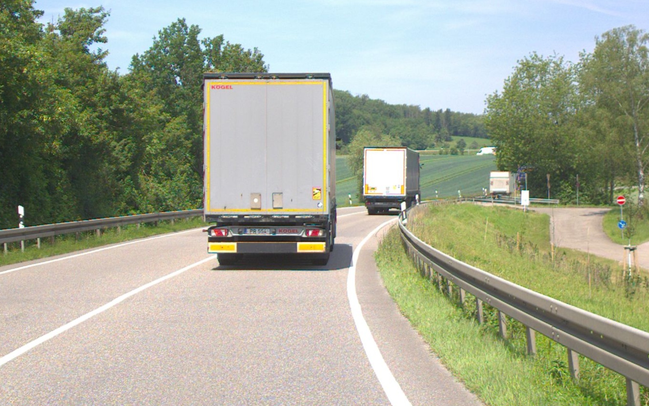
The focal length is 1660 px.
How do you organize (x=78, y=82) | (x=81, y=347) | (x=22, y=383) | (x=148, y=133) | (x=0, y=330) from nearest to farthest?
(x=22, y=383) < (x=81, y=347) < (x=0, y=330) < (x=78, y=82) < (x=148, y=133)

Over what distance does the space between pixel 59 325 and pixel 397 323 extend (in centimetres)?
398

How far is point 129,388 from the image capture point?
13185 mm

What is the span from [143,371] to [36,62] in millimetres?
32818

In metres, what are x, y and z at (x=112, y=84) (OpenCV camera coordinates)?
(-7.95, -4.43, 62.17)

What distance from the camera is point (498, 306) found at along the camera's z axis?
709 inches

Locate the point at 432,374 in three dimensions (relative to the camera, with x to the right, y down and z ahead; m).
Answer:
(0.93, 1.46, 14.25)

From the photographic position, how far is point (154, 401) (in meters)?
12.2

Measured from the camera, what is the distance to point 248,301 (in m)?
23.3

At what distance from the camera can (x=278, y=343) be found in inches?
675

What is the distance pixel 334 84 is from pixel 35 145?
2434cm

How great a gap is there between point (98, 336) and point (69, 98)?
38604mm

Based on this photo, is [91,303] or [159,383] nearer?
[159,383]

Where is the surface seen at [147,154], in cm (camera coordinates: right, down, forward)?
(-788, -216, 7400)

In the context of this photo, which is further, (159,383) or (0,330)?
(0,330)

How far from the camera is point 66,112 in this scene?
48813mm

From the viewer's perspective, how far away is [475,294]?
19808 millimetres

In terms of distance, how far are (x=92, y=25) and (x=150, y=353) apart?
47907 millimetres

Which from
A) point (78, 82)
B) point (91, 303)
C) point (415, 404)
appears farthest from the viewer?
point (78, 82)

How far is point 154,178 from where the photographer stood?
75.3 m

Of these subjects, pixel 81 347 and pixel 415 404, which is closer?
pixel 415 404

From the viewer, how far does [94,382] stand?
44.5 ft

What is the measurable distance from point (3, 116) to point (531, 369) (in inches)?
1365
